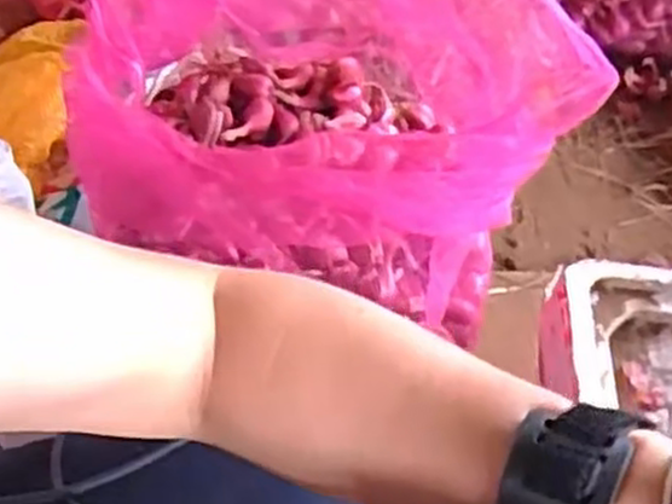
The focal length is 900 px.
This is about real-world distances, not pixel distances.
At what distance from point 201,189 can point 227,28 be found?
0.145 metres

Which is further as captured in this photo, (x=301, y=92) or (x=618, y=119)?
(x=618, y=119)

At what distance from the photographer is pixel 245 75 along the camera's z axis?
642 millimetres

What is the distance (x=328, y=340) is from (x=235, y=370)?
0.038 metres

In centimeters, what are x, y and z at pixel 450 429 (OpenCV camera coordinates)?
(4.0, 6.3, 32.0)

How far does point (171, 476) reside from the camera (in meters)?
0.451

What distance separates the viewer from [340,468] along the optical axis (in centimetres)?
34.4

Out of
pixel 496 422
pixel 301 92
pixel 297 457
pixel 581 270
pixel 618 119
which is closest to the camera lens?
pixel 496 422

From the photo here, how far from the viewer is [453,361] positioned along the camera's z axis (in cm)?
33.4

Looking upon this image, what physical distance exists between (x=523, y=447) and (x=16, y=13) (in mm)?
1007

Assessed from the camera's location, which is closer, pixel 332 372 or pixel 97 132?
pixel 332 372

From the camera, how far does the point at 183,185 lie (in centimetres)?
58.3

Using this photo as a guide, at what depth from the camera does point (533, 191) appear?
120.6cm

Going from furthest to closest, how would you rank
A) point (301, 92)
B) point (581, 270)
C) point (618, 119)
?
point (618, 119)
point (301, 92)
point (581, 270)

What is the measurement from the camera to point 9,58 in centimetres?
103.3

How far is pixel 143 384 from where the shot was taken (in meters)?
0.329

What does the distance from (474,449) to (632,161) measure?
3.359 ft

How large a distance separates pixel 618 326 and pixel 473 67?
0.632 ft

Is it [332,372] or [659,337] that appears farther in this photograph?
[659,337]

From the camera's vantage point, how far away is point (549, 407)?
0.320 meters

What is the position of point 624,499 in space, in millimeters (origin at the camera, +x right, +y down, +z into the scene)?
(92, 80, 294)

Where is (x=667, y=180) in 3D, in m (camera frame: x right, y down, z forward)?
(0.429, -0.091, 1.220)

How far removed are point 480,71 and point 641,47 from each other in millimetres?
854
